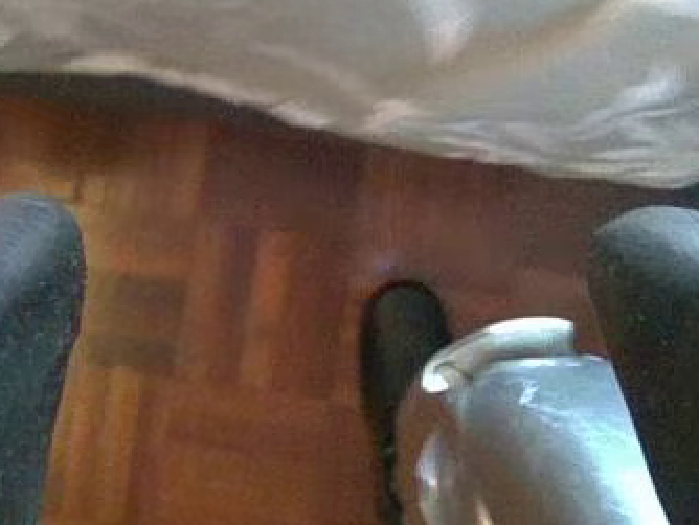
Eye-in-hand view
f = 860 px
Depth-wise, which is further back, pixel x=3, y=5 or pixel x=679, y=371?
Pixel x=3, y=5 is more distant.

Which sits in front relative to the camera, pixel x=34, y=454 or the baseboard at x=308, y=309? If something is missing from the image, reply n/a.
n/a

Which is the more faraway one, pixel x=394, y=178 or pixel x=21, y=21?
Pixel x=394, y=178 is further away.

